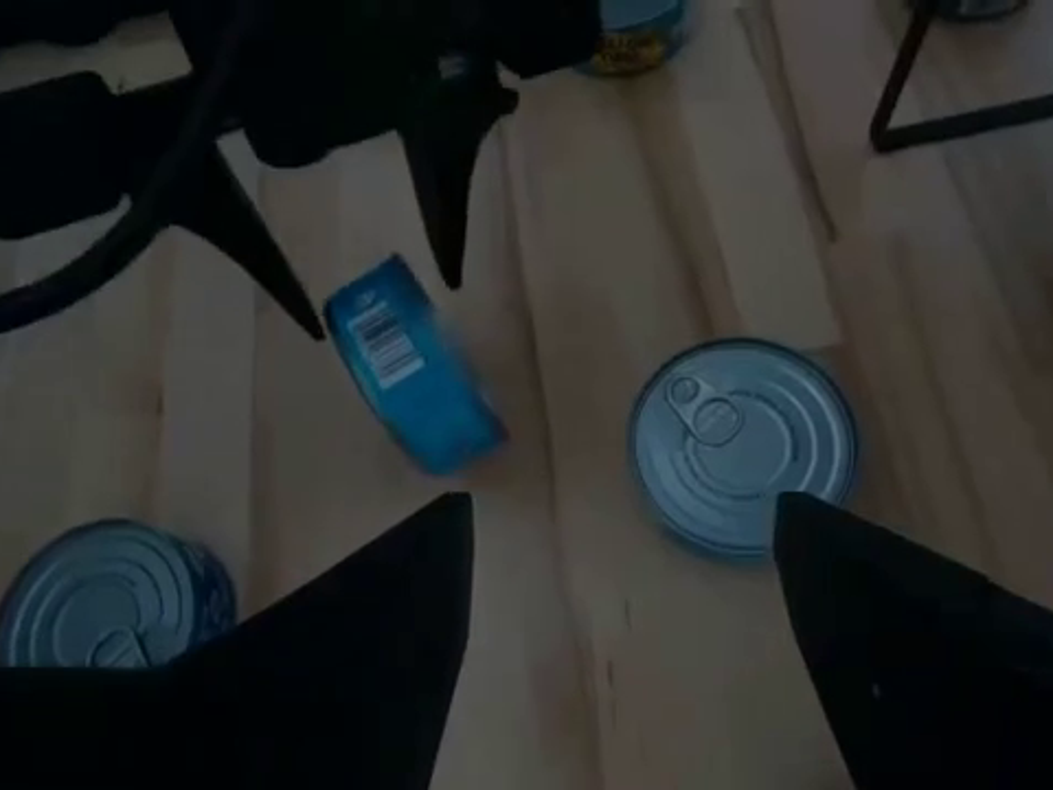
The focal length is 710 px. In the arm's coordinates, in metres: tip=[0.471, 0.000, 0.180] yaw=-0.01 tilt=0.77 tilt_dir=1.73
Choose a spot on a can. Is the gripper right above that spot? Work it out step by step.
Can: pixel (742, 429)
Going straight down, the gripper lands at: (659, 628)
Gap right in the picture ≈ 0.035 m
Gap up in the picture ≈ 0.070 m
Picture right, in the arm's axes = (cos(yaw), sin(yaw)) = (cos(-0.01), sin(-0.01)) = (1.000, -0.010)
Picture up, in the arm's axes = (-sin(yaw), cos(yaw)) = (0.010, 1.000)
Move = gap right · picture right + gap up · picture up = 0.035 · (1.000, -0.010) + 0.070 · (0.010, 1.000) = (0.036, 0.070) m
Goal = tip + move = (0.471, 0.000) + (0.036, 0.070) = (0.507, 0.070) m
Distance to move = √(0.036² + 0.070²) = 0.079 m
Lined up (within 0.02 m)? 0.079 ≥ 0.02, so no
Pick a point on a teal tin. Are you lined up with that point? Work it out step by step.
Teal tin: pixel (406, 365)
Going straight down, the gripper lands at: (659, 628)
Gap right in the picture ≈ -0.079 m
Gap up in the picture ≈ 0.079 m
Picture right, in the arm's axes = (cos(yaw), sin(yaw)) = (cos(-0.01), sin(-0.01)) = (1.000, -0.010)
Picture up, in the arm's axes = (-sin(yaw), cos(yaw)) = (0.010, 1.000)
Move = gap right · picture right + gap up · picture up = -0.079 · (1.000, -0.010) + 0.079 · (0.010, 1.000) = (-0.078, 0.080) m
Goal = tip + move = (0.471, 0.000) + (-0.078, 0.080) = (0.393, 0.080) m
Distance to move = √((-0.078)² + 0.080²) = 0.112 m
Lined up (within 0.02 m)? 0.112 ≥ 0.02, so no
